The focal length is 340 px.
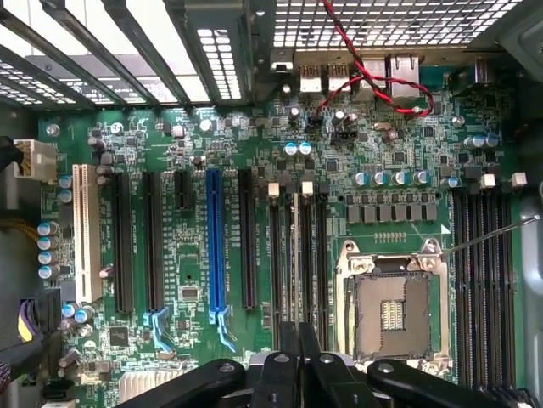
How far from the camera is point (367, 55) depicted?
0.20 metres

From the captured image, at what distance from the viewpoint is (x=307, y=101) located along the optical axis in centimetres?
22.4

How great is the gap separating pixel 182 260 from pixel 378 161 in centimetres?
14.7

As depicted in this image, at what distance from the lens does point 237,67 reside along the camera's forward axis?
16.4 centimetres

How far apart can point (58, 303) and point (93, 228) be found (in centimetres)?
5.5

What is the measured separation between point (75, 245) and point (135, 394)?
10.3 centimetres

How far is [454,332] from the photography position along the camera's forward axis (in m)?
0.23

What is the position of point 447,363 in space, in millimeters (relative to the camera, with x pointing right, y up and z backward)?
(120, -105, -224)

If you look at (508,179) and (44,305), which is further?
(508,179)

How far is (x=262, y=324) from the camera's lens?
22.3 centimetres

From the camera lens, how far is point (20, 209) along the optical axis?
20.7 cm

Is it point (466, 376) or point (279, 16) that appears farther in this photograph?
point (466, 376)

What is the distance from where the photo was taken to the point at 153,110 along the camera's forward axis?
0.22 meters

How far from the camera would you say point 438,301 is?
0.739 ft

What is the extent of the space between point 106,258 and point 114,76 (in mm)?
116

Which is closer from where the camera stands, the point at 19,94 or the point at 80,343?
the point at 19,94

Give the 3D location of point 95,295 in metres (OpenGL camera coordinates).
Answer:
(-0.111, -0.055, -0.210)
